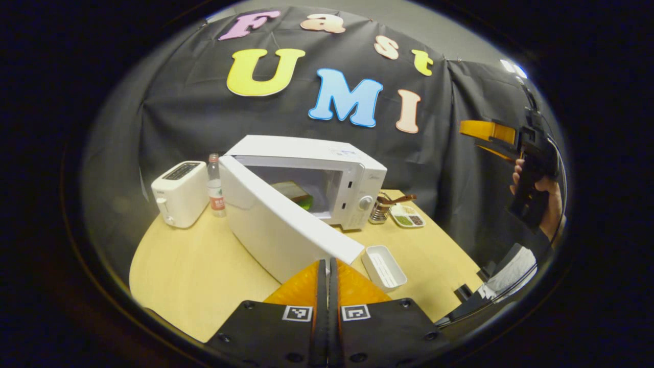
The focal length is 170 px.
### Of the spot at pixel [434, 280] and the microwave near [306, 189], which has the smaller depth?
spot at pixel [434, 280]

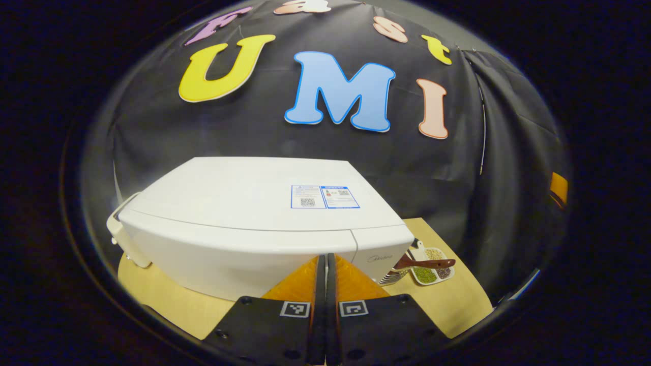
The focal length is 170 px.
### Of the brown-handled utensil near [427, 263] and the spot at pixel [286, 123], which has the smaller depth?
brown-handled utensil near [427, 263]

